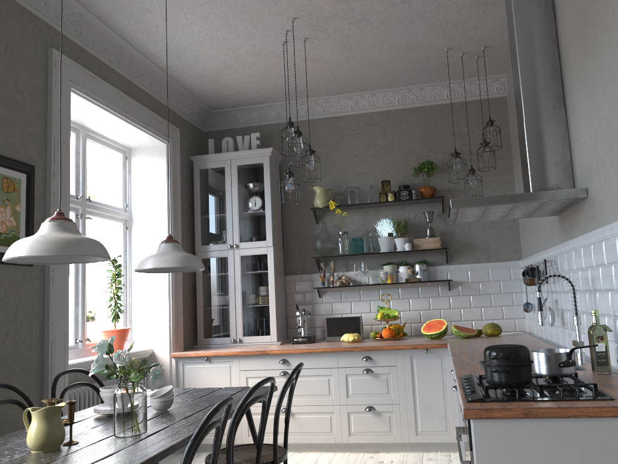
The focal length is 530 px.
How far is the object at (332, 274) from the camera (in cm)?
529.7
